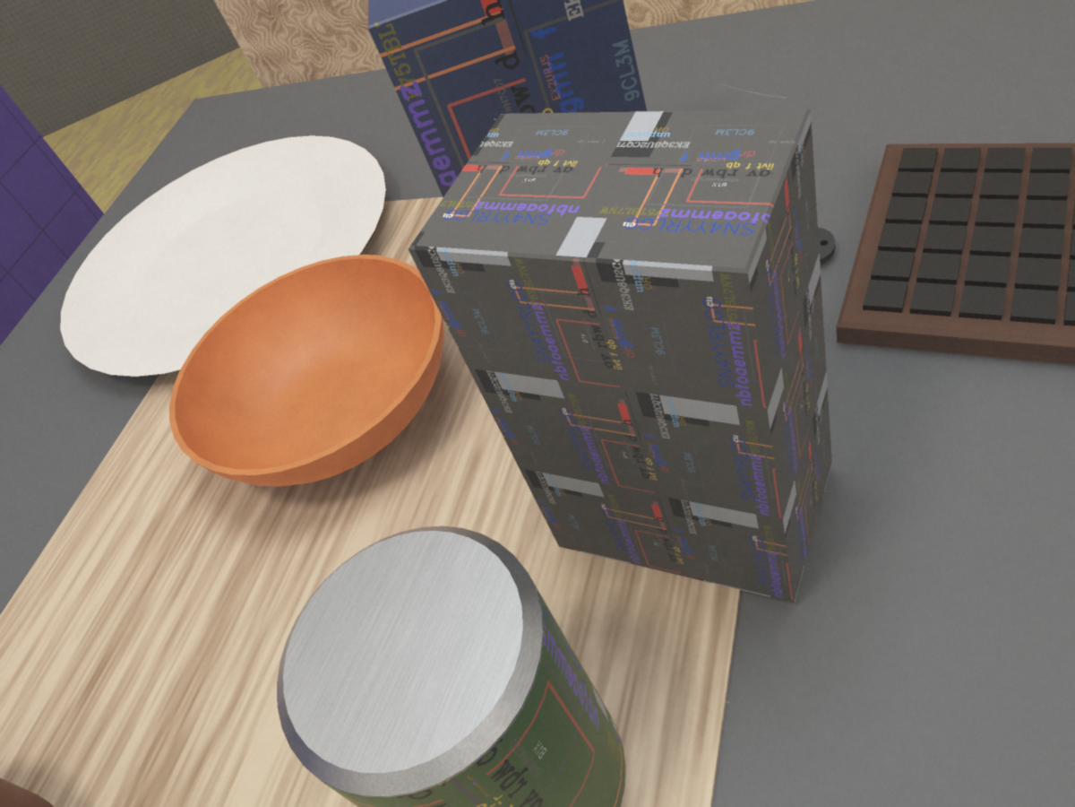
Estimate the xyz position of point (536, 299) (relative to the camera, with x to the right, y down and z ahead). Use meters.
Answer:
(0.000, -0.028, 0.240)

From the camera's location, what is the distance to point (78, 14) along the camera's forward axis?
8.297 ft

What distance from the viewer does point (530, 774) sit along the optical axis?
8.91 inches

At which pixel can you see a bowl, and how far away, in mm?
(310, 372), 474 mm

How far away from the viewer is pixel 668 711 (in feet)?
1.01

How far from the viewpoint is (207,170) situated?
2.091 feet

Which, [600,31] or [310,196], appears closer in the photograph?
[600,31]

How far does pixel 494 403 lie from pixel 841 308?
0.602ft

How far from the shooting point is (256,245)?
1.878 ft

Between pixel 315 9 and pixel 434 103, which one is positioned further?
pixel 315 9

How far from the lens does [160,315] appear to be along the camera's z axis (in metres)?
0.55

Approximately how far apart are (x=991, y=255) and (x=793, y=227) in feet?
0.63

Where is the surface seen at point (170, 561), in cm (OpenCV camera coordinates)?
(-17.5, 7.5, 42.0)

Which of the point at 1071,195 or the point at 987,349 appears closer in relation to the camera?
the point at 987,349

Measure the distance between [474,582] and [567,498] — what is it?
0.324 ft

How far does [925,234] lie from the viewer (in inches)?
15.84

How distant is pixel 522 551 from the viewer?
367mm

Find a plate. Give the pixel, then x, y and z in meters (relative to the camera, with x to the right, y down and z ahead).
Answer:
(216, 248), at (-0.213, -0.102, 0.584)

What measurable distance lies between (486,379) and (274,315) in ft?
0.76
